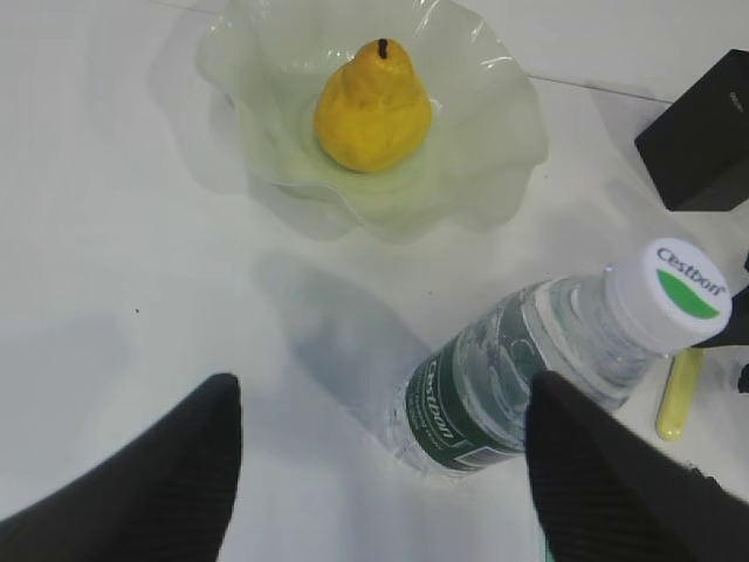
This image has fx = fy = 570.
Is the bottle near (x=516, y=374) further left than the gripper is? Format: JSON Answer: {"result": false}
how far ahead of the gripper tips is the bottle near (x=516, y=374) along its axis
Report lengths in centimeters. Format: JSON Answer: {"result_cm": 7.9}
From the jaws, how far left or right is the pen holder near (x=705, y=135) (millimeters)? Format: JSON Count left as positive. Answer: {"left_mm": -242}
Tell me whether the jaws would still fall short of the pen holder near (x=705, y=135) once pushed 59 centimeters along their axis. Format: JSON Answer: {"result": false}
